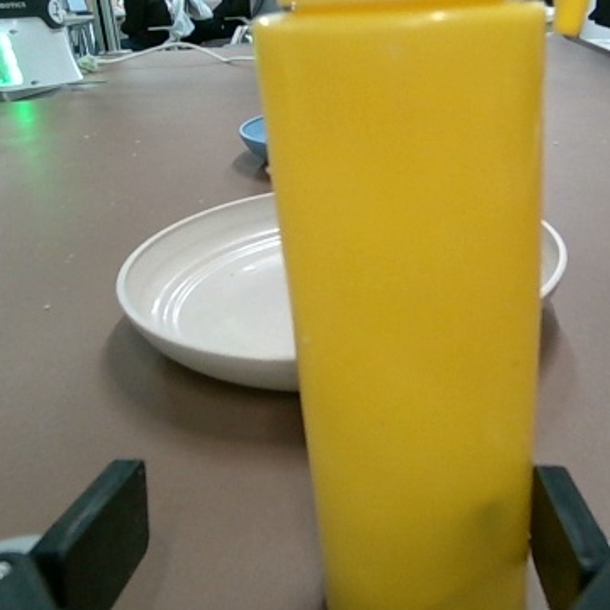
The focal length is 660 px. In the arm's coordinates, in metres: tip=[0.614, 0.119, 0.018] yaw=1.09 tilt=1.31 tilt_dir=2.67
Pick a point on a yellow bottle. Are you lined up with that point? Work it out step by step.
Yellow bottle: at (402, 72)
Where the gripper would land if lowered straight down: (353, 554)
Offset right in the image ≈ 0.017 m
Offset up in the image ≈ -0.042 m, after correcting for the viewing angle (in raw pixels, the point is above the landing spot)
Image right, in the arm's axes = (cos(yaw), sin(yaw)) = (cos(1.09), sin(1.09)) = (0.462, 0.887)
Image up, in the arm's axes = (-sin(yaw), cos(yaw)) = (-0.887, 0.462)
Move = offset right × image right + offset up × image up = 0.017 × (0.462, 0.887) + (-0.042) × (-0.887, 0.462) = (0.045, -0.004) m
Target = tip + move = (0.614, 0.119) + (0.045, -0.004) = (0.659, 0.115) m
Distance to move = √(0.045² + (-0.004)²) = 0.045 m
Lined up (within 0.02 m)? 0.045 ≥ 0.02, so no
